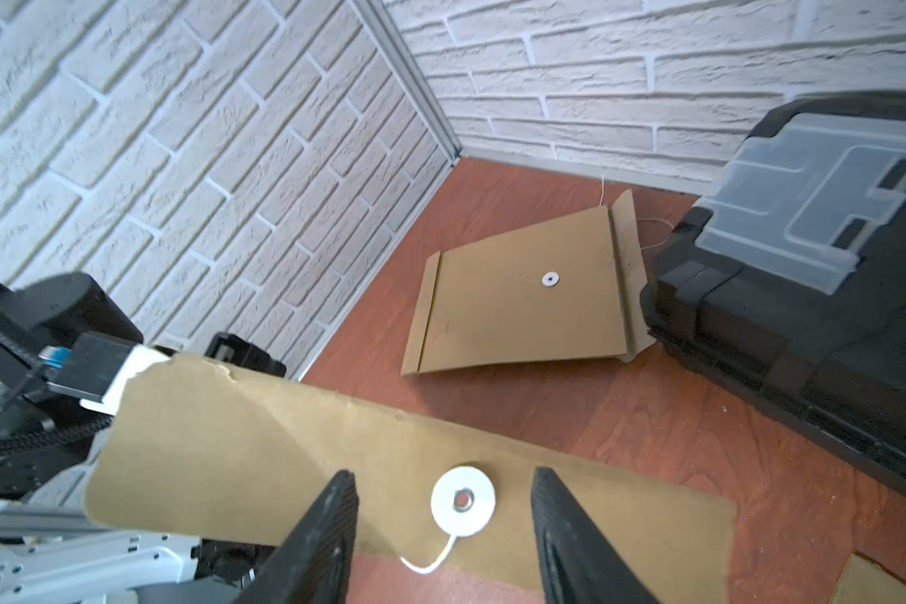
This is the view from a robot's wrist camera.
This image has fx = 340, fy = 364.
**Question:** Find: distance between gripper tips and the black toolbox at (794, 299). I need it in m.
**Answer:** 0.255 m

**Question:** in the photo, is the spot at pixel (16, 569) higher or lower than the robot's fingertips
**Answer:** lower

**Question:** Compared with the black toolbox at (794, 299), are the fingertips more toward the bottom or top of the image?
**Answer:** bottom

